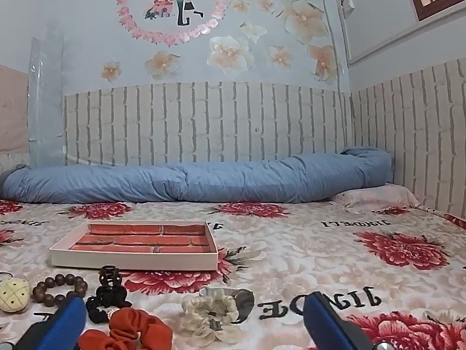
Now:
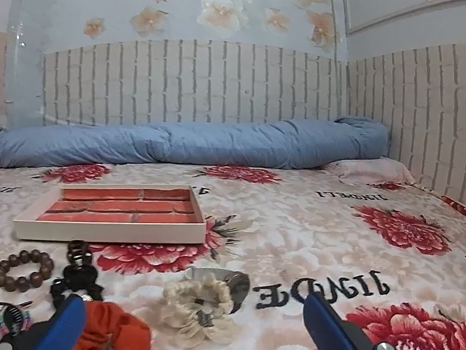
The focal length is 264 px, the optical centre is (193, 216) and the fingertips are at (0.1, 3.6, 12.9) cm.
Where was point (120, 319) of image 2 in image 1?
[147, 320]
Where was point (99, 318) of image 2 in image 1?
[132, 320]
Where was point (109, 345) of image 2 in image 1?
[139, 340]
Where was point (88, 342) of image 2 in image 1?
[122, 337]
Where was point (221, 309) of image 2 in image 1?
[229, 316]
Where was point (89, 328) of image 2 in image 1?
[123, 327]
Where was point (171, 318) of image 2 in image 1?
[188, 324]
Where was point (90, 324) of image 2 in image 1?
[125, 324]
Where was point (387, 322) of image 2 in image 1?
[375, 327]
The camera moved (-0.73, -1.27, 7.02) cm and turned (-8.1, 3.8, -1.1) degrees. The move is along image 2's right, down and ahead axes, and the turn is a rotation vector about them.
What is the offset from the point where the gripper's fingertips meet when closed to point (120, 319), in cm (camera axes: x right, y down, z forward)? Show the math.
Same point in image 1: (147, 320)
Lens distortion: significant, but it mostly cancels in the depth
Corrected for the turn = (147, 320) rotated by (8.1, -3.8, 1.1) degrees = (130, 279)
Parallax in y = 279 - 319 = -40 px
Pixels from centre = 279 - 216 = 63 px
Depth = (focal length * move down - pixels from centre * move ahead) / parallax = (264 * (-1.27) - 63 * 7.02) / (-40) = (-335.28 - 442.26) / (-40) = -777.54 / (-40) = 19.4 cm
Right of the camera: about -5.9 cm
Down from the camera: about 8.2 cm
From the fingertips = (right, down, depth) - fingertips = (-5.9, 8.2, 19.4) - (0.1, 3.6, 12.9) = (-6.0, 4.6, 6.5) cm
Would the fingertips close on that exact spot? no
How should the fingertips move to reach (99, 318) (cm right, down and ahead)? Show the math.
Same point in image 1: (132, 320)
Lens distortion: significant, but it mostly cancels in the depth
Corrected for the turn = (132, 320) rotated by (8.1, -3.8, 1.1) degrees = (115, 279)
Parallax in y = 279 - 318 = -39 px
Pixels from centre = 279 - 216 = 63 px
Depth = (focal length * move down - pixels from centre * move ahead) / parallax = (264 * (-1.27) - 63 * 7.02) / (-39) = (-335.28 - 442.26) / (-39) = -777.54 / (-39) = 19.9 cm
Right of the camera: about -7.8 cm
Down from the camera: about 8.5 cm
From the fingertips = (right, down, depth) - fingertips = (-7.8, 8.5, 19.9) - (0.1, 3.6, 12.9) = (-7.9, 4.9, 7.0) cm
Would the fingertips close on that exact spot? no
